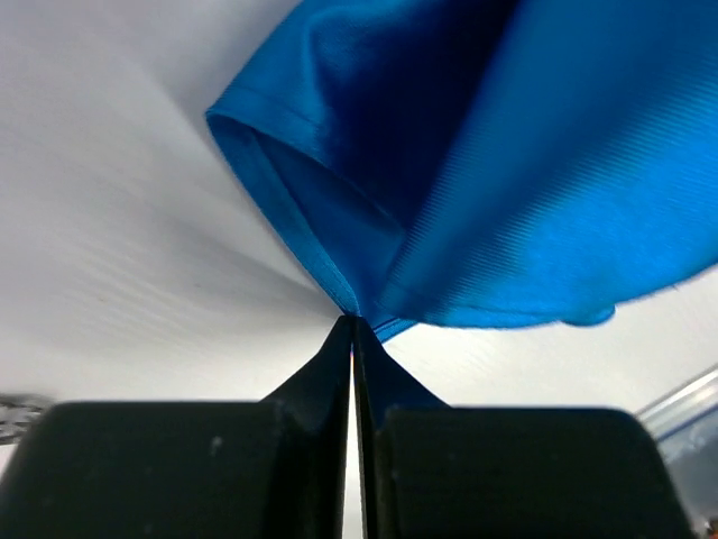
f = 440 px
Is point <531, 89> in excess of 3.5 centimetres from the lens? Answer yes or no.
yes
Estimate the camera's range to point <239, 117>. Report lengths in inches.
4 inches
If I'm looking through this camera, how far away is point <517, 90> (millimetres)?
86 millimetres
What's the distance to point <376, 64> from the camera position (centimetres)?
10 centimetres
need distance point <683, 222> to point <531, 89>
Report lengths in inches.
2 inches
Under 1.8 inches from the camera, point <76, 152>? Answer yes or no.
no
